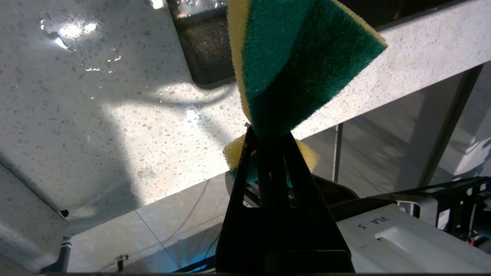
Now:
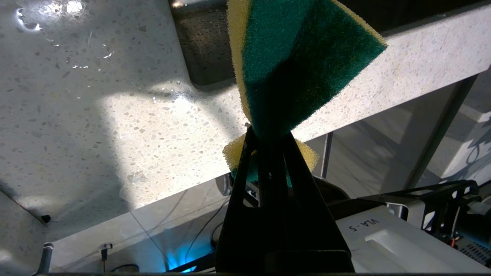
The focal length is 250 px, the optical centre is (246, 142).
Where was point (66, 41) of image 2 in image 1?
[81, 46]
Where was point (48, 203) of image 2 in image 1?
[67, 198]
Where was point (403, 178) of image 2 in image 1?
[415, 178]
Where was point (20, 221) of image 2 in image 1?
[42, 213]
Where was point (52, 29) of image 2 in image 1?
[69, 36]
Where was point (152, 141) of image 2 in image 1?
[159, 137]
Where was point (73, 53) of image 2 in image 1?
[87, 56]
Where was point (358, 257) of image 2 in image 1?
[367, 253]
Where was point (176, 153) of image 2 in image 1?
[182, 150]
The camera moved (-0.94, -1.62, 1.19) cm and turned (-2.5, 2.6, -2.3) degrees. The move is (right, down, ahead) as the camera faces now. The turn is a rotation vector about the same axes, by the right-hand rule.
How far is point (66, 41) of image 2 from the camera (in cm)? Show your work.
Match in image 1: (81, 46)
Lens distortion: small
Without the rotation = (81, 46) rotated by (2.5, -2.6, 2.3) degrees = (65, 23)
Parallax in y = 23 − 41 = -18 px
Pixels from centre = 23 − 142 = -119 px
Depth = (focal length × move down − pixels from centre × move ahead) ÷ parallax = (250 × (-1.62) − (-119) × 1.19) ÷ (-18) = (-405 − (-141.61)) ÷ (-18) = -263.39 ÷ (-18) = 14.6 cm
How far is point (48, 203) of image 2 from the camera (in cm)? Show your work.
Match in image 1: (67, 198)
Lens distortion: small
Without the rotation = (67, 198) rotated by (2.5, -2.6, 2.3) degrees = (49, 181)
Parallax in y = 181 − 203 = -22 px
Pixels from centre = 181 − 142 = 39 px
Depth = (focal length × move down − pixels from centre × move ahead) ÷ parallax = (250 × (-1.62) − 39 × 1.19) ÷ (-22) = (-405 − 46.41) ÷ (-22) = -451.41 ÷ (-22) = 20.5 cm
